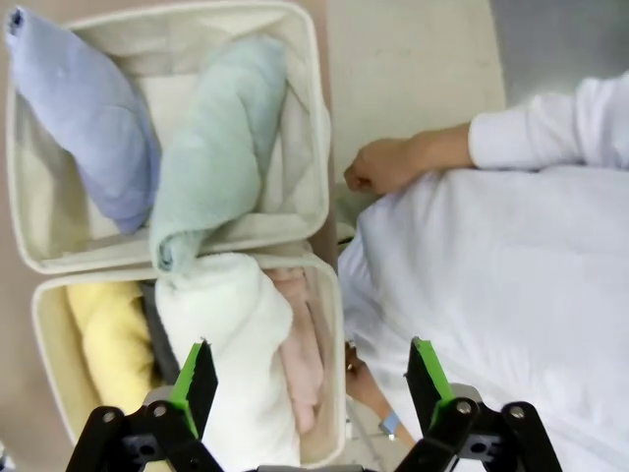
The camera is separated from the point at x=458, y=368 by 0.304 metres.
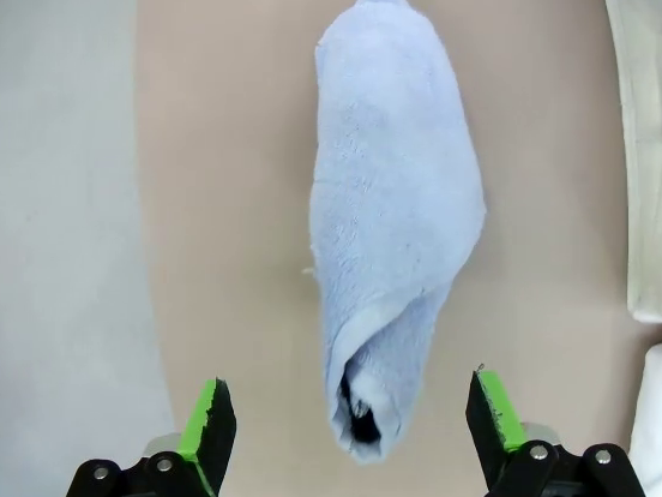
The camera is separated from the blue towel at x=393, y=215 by 0.161 metres.
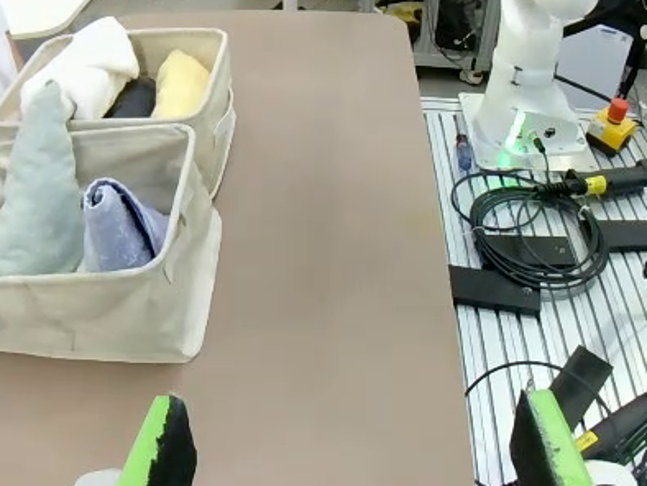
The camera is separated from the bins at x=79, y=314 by 0.524 metres.
